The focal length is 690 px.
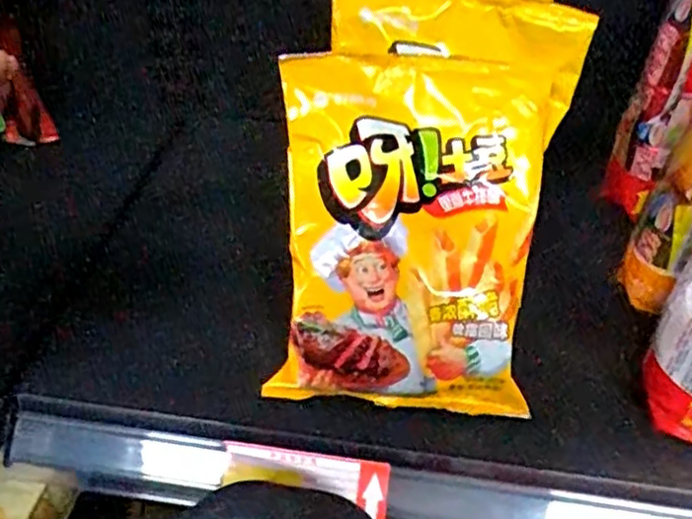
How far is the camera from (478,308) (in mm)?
382

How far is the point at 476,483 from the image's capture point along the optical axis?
38.7 centimetres

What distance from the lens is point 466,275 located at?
38.5cm

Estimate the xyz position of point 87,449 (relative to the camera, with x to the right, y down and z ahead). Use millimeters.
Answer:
(-149, 109, 397)

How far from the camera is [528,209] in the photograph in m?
0.40

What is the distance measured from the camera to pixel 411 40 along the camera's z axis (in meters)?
0.41

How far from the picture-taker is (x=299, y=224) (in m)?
0.40

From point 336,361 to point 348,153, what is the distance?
119 mm

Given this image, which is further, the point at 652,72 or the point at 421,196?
the point at 652,72

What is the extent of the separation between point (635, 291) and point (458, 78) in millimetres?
193

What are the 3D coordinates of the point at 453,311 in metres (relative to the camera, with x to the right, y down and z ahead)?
(0.060, 0.029, 0.383)

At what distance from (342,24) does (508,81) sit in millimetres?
106

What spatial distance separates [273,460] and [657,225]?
0.914 feet

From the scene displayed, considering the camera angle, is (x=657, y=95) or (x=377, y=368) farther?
(x=657, y=95)

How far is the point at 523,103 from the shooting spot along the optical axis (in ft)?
1.30

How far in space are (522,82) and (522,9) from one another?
4.1cm

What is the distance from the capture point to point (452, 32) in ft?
1.37

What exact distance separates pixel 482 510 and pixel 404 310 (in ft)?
0.40

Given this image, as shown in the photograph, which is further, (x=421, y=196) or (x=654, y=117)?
(x=654, y=117)

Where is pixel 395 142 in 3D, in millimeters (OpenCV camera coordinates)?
(28, -67, 396)

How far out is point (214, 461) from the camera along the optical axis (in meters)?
0.40
